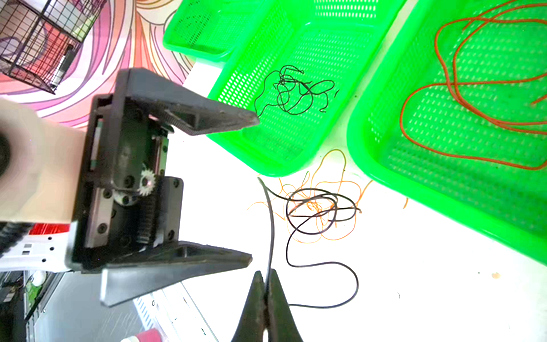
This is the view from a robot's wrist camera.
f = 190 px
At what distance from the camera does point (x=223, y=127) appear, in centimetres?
15 centimeters

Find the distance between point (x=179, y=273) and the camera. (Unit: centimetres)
11 centimeters

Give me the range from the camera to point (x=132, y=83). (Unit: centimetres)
11 centimeters

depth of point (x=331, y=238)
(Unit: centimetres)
30 centimeters

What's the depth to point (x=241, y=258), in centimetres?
12 centimeters

